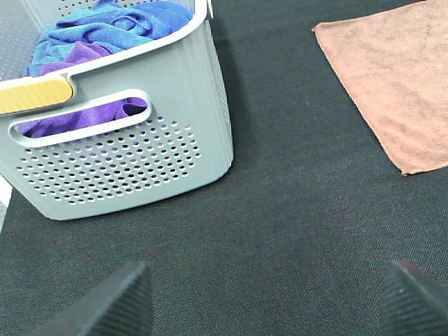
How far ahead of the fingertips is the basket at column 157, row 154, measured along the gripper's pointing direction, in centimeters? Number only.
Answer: 29.6
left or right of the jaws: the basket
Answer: left
